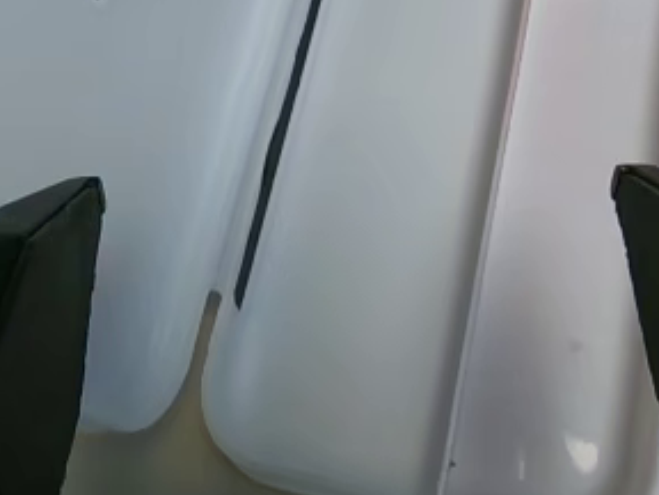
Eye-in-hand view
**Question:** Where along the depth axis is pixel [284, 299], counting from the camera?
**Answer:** 0.180m

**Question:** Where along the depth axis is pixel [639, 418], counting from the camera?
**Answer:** 0.169m

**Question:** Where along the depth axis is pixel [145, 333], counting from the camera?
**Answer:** 0.167m

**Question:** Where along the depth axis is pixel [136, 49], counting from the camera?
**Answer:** 0.163m

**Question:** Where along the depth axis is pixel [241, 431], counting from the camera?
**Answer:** 0.172m

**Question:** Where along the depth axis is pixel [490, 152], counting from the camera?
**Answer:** 0.187m

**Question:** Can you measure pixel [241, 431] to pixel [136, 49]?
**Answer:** 0.074m

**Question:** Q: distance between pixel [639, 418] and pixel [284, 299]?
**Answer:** 0.069m

